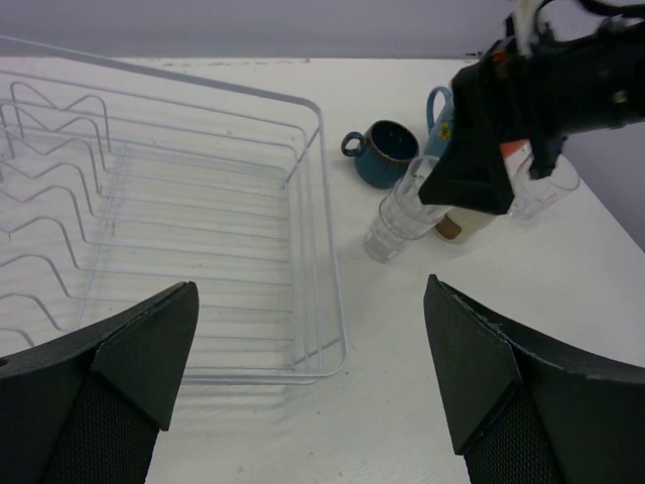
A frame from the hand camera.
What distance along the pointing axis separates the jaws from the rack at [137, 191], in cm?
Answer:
26.4 cm
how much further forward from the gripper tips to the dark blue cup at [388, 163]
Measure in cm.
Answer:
34.3 cm
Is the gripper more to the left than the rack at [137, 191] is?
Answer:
Nope
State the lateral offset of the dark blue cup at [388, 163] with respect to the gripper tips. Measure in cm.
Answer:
Right: 8.9 cm
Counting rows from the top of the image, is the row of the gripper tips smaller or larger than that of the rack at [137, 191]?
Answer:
Larger
